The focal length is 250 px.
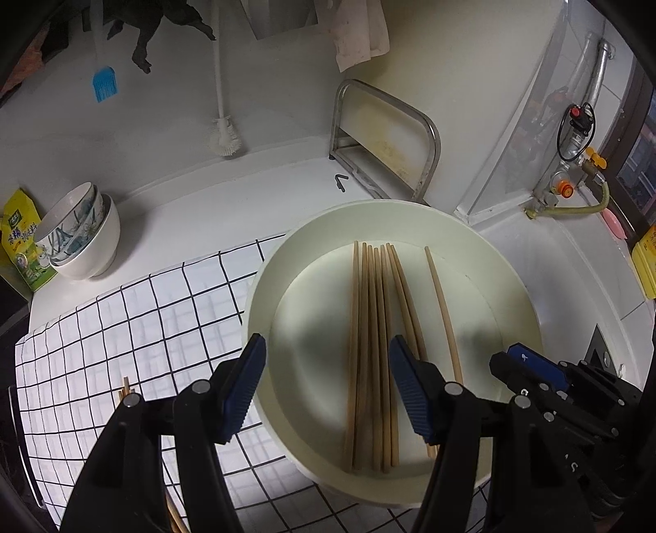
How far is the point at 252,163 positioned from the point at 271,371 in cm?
33.2

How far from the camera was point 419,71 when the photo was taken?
0.704 feet

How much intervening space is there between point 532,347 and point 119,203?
0.596 meters

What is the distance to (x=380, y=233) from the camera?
0.289m

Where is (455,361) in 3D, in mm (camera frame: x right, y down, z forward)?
(134, 90, 227)

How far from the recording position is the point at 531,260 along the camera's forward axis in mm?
358

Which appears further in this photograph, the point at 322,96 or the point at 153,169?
the point at 322,96

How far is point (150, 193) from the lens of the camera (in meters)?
0.317

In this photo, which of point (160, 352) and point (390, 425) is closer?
point (390, 425)

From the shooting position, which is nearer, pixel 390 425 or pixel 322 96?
pixel 390 425

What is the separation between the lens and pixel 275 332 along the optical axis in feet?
0.749

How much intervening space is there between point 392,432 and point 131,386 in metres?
0.275

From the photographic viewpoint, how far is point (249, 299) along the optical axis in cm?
18.1

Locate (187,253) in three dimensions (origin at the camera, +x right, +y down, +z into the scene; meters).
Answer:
(-0.187, -0.029, 0.299)

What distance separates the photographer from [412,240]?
0.295 m

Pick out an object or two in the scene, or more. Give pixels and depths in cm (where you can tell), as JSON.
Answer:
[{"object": "cream round basin", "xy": [263, 295], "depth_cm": 20.3}, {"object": "yellow-green packet", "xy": [21, 238]}, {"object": "metal rack", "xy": [394, 102], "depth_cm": 24.3}, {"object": "brush", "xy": [224, 135], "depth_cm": 30.6}]

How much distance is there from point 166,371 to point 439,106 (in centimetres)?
42.1

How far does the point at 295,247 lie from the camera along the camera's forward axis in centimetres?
23.4
